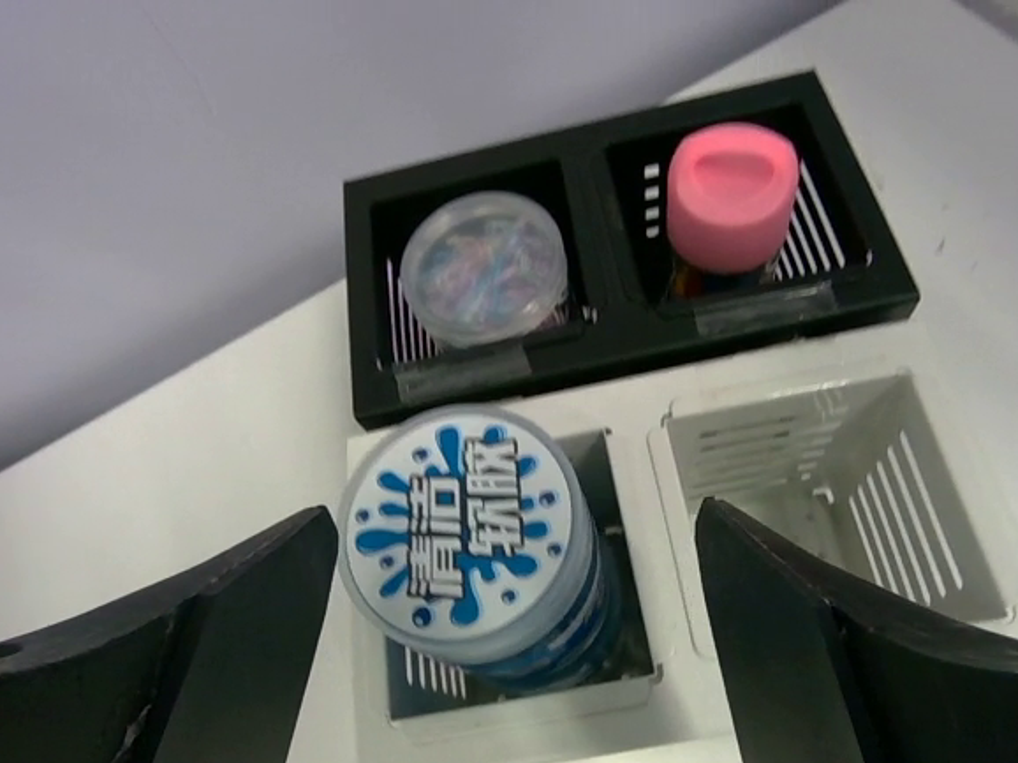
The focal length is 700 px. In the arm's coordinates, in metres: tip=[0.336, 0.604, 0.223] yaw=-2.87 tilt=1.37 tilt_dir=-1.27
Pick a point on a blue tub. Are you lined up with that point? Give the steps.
Blue tub: at (465, 529)
Going straight down, the gripper lands at: (528, 547)
Offset right in the picture ~ -0.016 m
Offset up in the picture ~ 0.006 m
Picture right, in the arm's axes = (cos(yaw), sin(yaw)) = (cos(-2.87), sin(-2.87)) = (-0.963, -0.268)
Picture up, in the arm's axes = (-sin(yaw), cos(yaw)) = (0.268, -0.963)
Move = offset right * picture right + offset up * picture up = -0.016 * (-0.963, -0.268) + 0.006 * (0.268, -0.963) = (0.017, -0.001) m
Goal = tip + move = (0.336, 0.604) + (0.017, -0.001) = (0.353, 0.603) m
Length of the move = sqrt(0.017**2 + (-0.001)**2) = 0.017 m
Lined up (within 0.02 m)? 0.017 < 0.02, so yes
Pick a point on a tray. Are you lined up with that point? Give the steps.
Tray: at (597, 238)
Going straight down, the gripper lands at: (528, 547)
Offset right in the picture ~ 0.020 m
Offset up in the picture ~ 0.121 m
Picture right, in the arm's axes = (cos(yaw), sin(yaw)) = (cos(-2.87), sin(-2.87)) = (-0.963, -0.268)
Picture up, in the arm's axes = (-sin(yaw), cos(yaw)) = (0.268, -0.963)
Move = offset right * picture right + offset up * picture up = 0.020 * (-0.963, -0.268) + 0.121 * (0.268, -0.963) = (0.013, -0.122) m
Goal = tip + move = (0.336, 0.604) + (0.013, -0.122) = (0.349, 0.482) m
Length of the move = sqrt(0.013**2 + (-0.122)**2) = 0.123 m
Lined up (within 0.02 m)? 0.123 >= 0.02, so no
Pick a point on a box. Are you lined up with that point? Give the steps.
Box: at (650, 566)
Going straight down, the gripper lands at: (528, 547)
Offset right in the picture ~ 0.029 m
Offset up in the picture ~ 0.004 m
Picture right, in the arm's axes = (cos(yaw), sin(yaw)) = (cos(-2.87), sin(-2.87)) = (-0.963, -0.268)
Picture up, in the arm's axes = (-sin(yaw), cos(yaw)) = (0.268, -0.963)
Move = offset right * picture right + offset up * picture up = 0.029 * (-0.963, -0.268) + 0.004 * (0.268, -0.963) = (-0.027, -0.012) m
Goal = tip + move = (0.336, 0.604) + (-0.027, -0.012) = (0.309, 0.592) m
Length of the move = sqrt((-0.027)**2 + (-0.012)**2) = 0.030 m
Lined up (within 0.02 m)? 0.030 >= 0.02, so no
